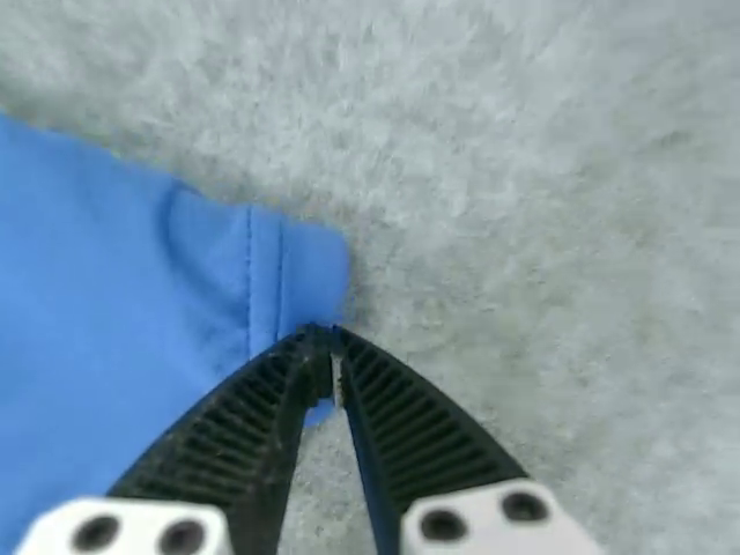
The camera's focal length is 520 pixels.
Range to the point at (697,385)? Answer in a sentence. -> It's about 0.178 m away.
How far away from the viewer does the point at (463,427) sit? Answer in a sentence. -> It's about 0.095 m away.
what depth is the point at (570,133) at
Answer in a sentence. -> That's 0.148 m.
